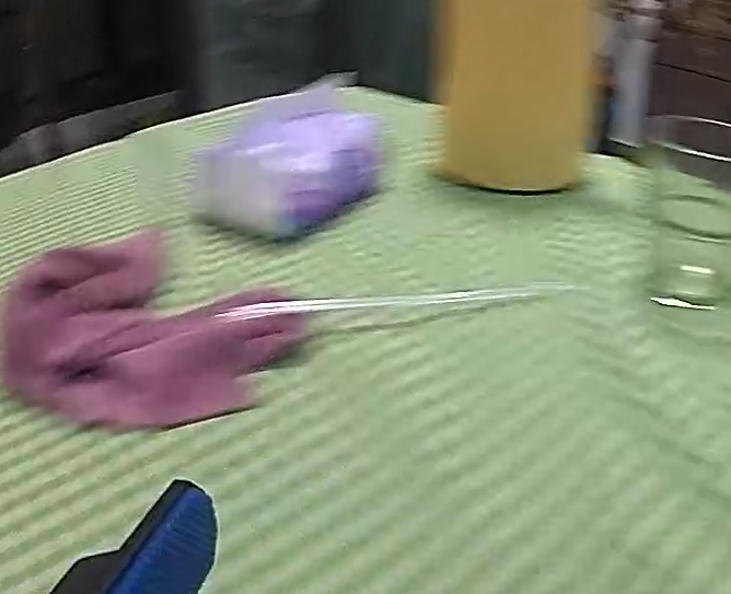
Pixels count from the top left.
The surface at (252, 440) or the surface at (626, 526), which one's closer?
The surface at (626, 526)
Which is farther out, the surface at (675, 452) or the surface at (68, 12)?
The surface at (68, 12)
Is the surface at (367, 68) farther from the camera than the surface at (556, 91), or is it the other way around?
The surface at (367, 68)
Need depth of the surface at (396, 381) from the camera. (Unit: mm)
Approx. 342 millimeters
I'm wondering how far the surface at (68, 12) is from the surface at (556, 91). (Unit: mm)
Approx. 3464 millimeters
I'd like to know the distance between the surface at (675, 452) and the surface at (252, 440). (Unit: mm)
Approx. 197 millimeters
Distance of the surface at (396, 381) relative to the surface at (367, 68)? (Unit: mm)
Approx. 2428 millimeters
